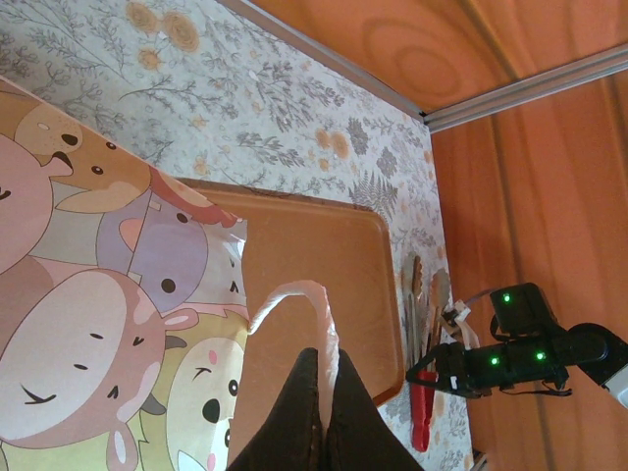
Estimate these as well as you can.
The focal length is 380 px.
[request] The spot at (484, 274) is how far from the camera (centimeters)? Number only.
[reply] 80.1
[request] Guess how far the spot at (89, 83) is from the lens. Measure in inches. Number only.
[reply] 11.8
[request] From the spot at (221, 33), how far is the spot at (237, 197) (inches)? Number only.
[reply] 7.3
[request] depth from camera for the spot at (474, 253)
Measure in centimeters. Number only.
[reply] 81.6
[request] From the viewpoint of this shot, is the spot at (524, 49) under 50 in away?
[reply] yes
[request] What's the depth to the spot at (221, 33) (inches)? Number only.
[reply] 16.4
